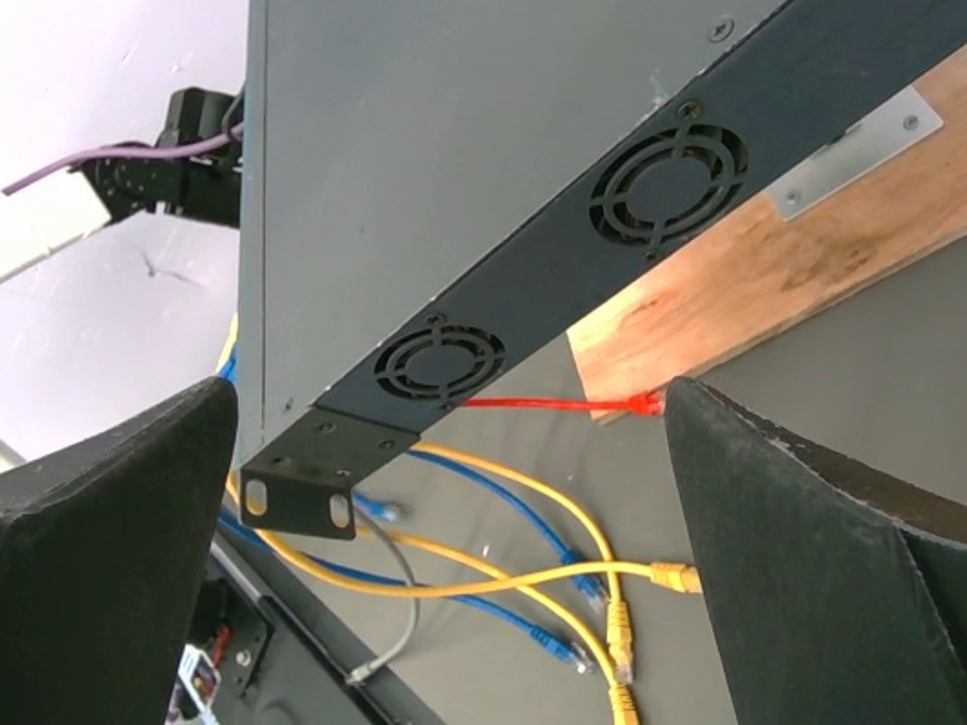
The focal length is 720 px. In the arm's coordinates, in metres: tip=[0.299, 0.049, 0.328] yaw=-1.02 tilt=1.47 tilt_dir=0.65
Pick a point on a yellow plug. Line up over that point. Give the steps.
Yellow plug: at (620, 638)
Going straight down, the gripper lands at: (881, 587)
Error right in the picture ≈ -0.147 m
Error up in the picture ≈ -0.013 m
Picture right, in the arm's axes = (cos(yaw), sin(yaw)) = (cos(-1.02), sin(-1.02)) = (0.523, -0.852)
Picture up, in the arm's axes = (-sin(yaw), cos(yaw)) = (0.852, 0.523)
Move = error right * picture right + error up * picture up = -0.147 * (0.523, -0.852) + (-0.013) * (0.852, 0.523) = (-0.088, 0.118) m
Goal = tip + move = (0.299, 0.049) + (-0.088, 0.118) = (0.211, 0.167) m
Distance to move = sqrt((-0.088)^2 + 0.118^2) = 0.147 m
Already lined up (within 0.02 m)? 0.147 >= 0.02, so no
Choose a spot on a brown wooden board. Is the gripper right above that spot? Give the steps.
Brown wooden board: at (757, 271)
Going straight down, the gripper lands at: (881, 587)
Error right in the picture ≈ -0.017 m
Error up in the picture ≈ 0.189 m
Picture right, in the arm's axes = (cos(yaw), sin(yaw)) = (cos(-1.02), sin(-1.02)) = (0.523, -0.852)
Picture up, in the arm's axes = (-sin(yaw), cos(yaw)) = (0.852, 0.523)
Move = error right * picture right + error up * picture up = -0.017 * (0.523, -0.852) + 0.189 * (0.852, 0.523) = (0.152, 0.113) m
Goal = tip + move = (0.299, 0.049) + (0.152, 0.113) = (0.451, 0.162) m
Distance to move = sqrt(0.152^2 + 0.113^2) = 0.189 m
Lined up (within 0.02 m)? 0.189 >= 0.02, so no
